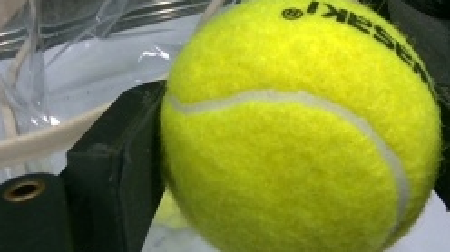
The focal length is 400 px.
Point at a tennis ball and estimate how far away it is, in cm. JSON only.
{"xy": [300, 115], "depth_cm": 7.1}
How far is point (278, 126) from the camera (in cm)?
7.1
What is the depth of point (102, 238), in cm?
6.9
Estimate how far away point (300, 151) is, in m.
0.071
